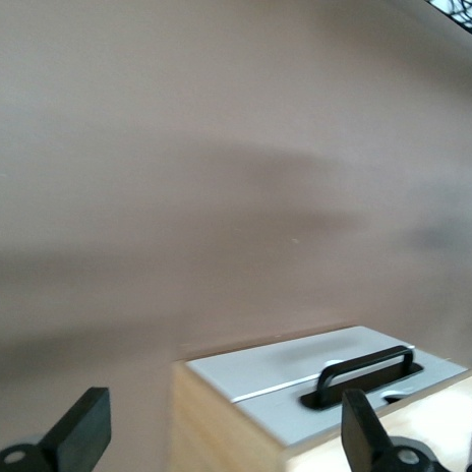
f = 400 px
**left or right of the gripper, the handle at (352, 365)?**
Right

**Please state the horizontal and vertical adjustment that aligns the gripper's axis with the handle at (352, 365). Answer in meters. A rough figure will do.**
Right: 0.12 m / down: 0.09 m

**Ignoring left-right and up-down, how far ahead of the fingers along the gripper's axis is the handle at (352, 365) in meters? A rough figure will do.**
0.27 m

